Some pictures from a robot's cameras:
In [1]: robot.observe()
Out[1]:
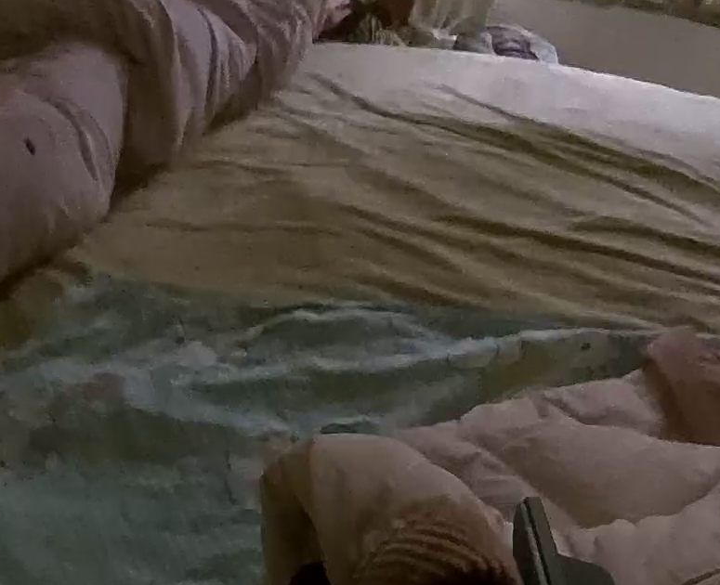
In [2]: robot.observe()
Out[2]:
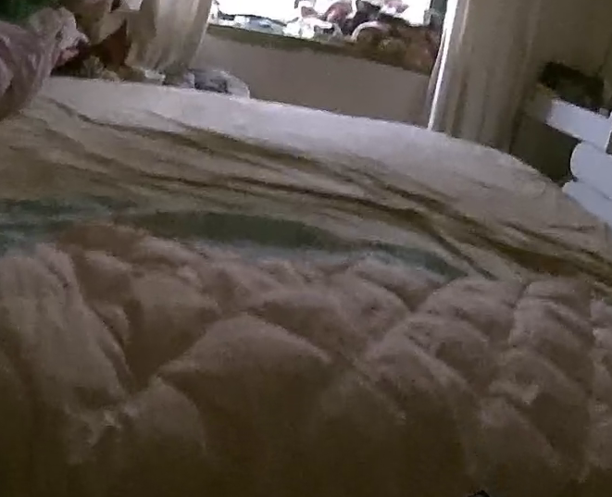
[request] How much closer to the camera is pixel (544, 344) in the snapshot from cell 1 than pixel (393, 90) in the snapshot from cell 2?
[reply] 257.5 cm
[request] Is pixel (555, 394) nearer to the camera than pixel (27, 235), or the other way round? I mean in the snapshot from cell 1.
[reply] pixel (555, 394)
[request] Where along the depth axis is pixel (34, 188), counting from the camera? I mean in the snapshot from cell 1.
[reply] 46.0 cm
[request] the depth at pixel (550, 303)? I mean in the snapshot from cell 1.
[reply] 41.9 cm
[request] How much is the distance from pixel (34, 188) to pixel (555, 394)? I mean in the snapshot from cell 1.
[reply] 46.7 cm
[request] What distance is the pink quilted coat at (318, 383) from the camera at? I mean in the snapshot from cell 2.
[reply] 28.7 cm
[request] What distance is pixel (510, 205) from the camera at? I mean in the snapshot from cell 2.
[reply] 117.3 cm
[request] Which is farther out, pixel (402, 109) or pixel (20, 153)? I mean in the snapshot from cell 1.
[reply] pixel (402, 109)
